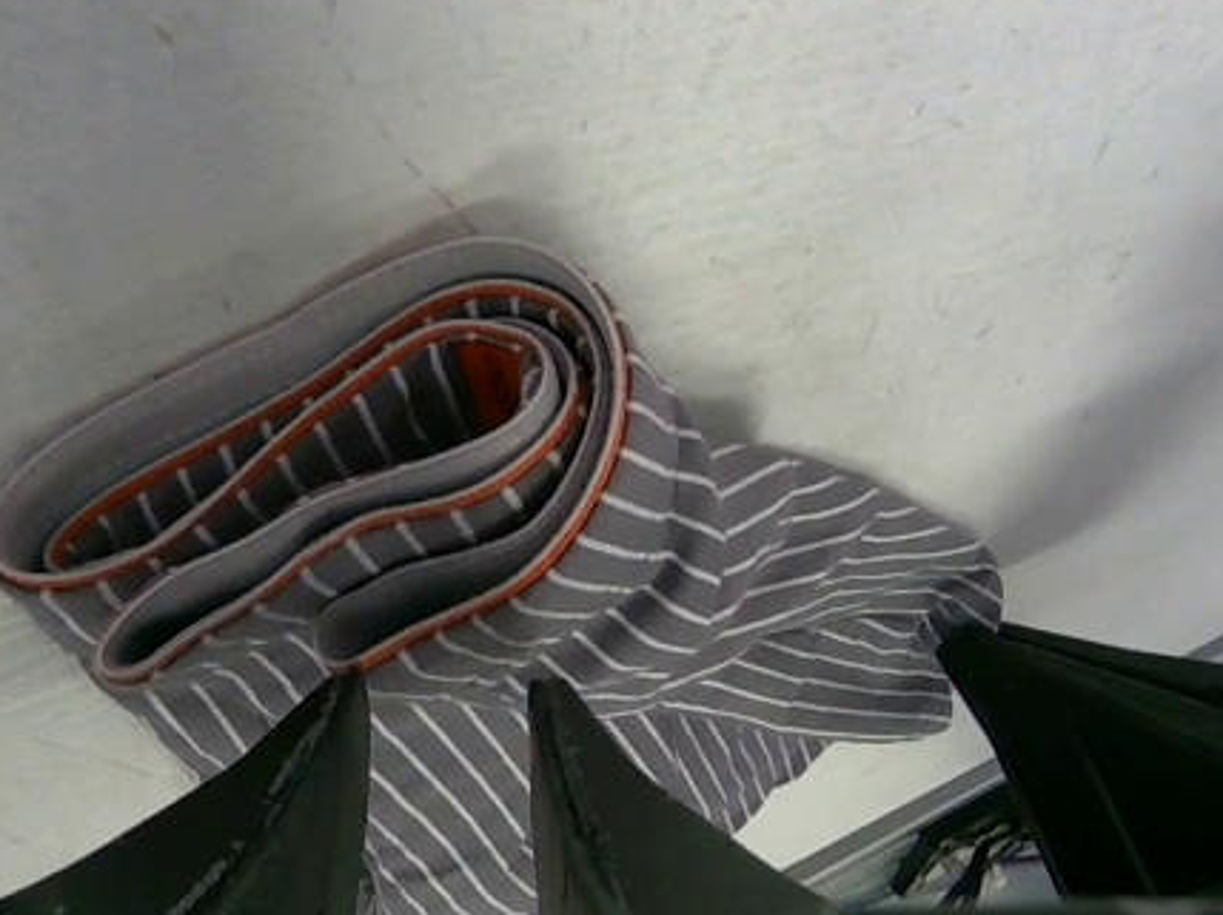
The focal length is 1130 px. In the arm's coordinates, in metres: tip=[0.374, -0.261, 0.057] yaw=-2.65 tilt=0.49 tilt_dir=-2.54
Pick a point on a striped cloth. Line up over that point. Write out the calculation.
Striped cloth: at (434, 483)
Where the gripper would land: (416, 635)
Offset right in the image ≈ 0.007 m
Offset up in the image ≈ 0.021 m
Image right, in the arm's axes = (cos(yaw), sin(yaw)) = (cos(-2.65), sin(-2.65)) = (-0.882, -0.472)
Image up, in the arm's axes = (-sin(yaw), cos(yaw)) = (0.472, -0.882)
Move = offset right · image right + offset up · image up = 0.007 · (-0.882, -0.472) + 0.021 · (0.472, -0.882) = (0.004, -0.022) m
Target = tip + move = (0.374, -0.261) + (0.004, -0.022) = (0.378, -0.283) m
Distance to move = √(0.004² + (-0.022)²) = 0.022 m
Lined up before the move (within 0.02 m)? 0.022 ≥ 0.02, so no
